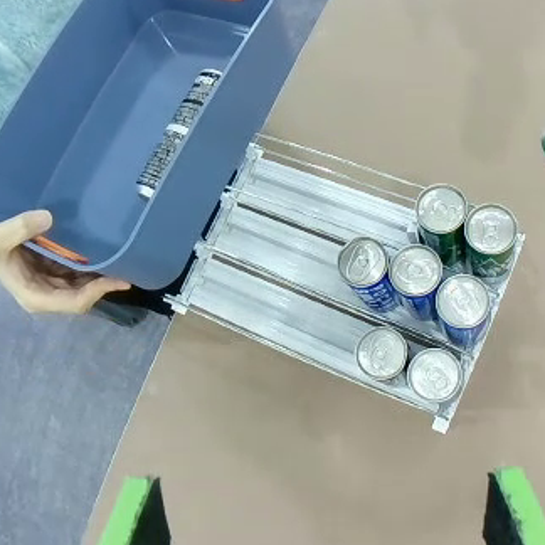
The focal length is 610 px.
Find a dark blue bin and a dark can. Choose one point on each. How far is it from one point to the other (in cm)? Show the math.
Dark blue bin: at (158, 21), depth ≈ 62.6 cm
Dark can: at (416, 269), depth ≈ 57.0 cm
Difference across the image ≈ 40.0 cm
Depth difference = 62.6 - 57.0 = 5.6 cm
Total distance = √(difference across the image² + depth difference²) = √(40.0² + 5.6²) = 40.4 cm
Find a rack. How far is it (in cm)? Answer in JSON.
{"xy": [263, 278], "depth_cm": 75.5}
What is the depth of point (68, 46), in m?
0.554
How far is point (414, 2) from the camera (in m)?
0.805
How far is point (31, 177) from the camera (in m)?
0.572
